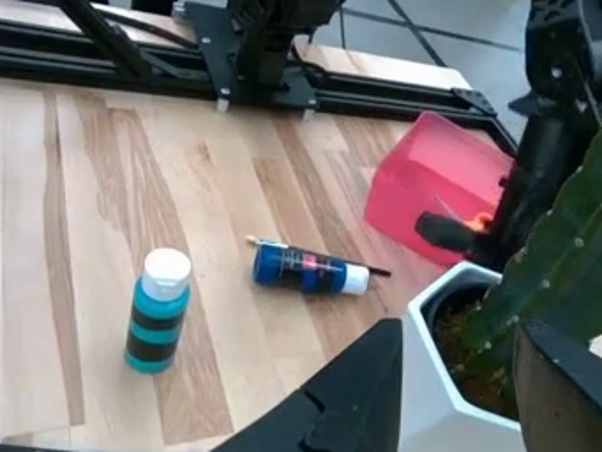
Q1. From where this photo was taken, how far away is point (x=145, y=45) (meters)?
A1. 0.717m.

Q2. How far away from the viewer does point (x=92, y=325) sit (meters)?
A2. 0.445m.

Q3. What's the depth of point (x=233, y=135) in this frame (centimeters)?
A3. 66.3cm.

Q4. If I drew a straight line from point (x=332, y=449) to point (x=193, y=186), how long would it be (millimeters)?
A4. 538mm.

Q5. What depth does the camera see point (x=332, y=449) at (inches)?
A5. 2.4in.

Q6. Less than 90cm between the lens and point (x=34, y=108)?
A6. Yes.

